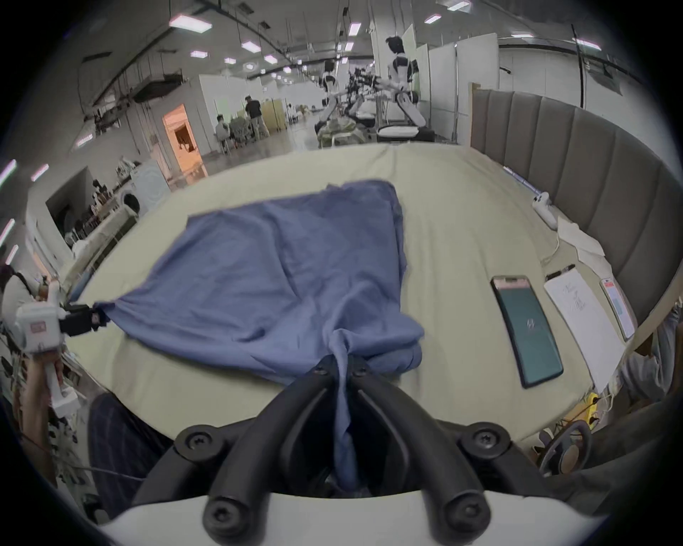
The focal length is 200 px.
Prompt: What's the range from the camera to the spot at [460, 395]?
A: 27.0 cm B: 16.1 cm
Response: B

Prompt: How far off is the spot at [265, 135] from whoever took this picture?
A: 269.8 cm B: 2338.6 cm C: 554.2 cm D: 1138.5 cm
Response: C

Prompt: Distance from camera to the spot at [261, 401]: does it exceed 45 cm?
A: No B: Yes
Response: A

